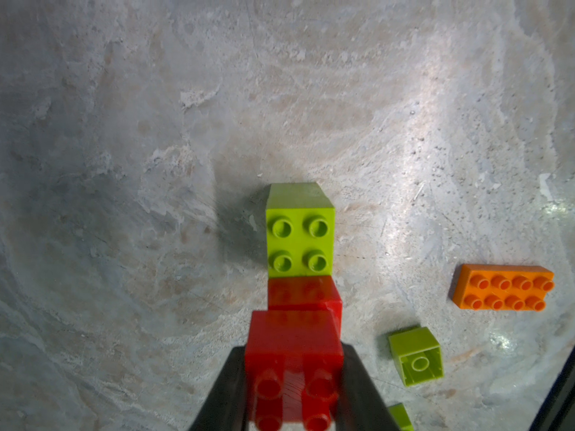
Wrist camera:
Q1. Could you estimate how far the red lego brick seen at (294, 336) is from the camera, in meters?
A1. 0.084m

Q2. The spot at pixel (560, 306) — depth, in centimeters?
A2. 19.9cm

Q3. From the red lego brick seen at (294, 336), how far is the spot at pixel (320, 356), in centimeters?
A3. 1.1cm

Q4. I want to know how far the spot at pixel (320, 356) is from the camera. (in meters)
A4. 0.078m

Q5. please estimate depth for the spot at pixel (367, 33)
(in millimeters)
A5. 139mm

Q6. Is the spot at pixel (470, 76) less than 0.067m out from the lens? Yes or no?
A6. no

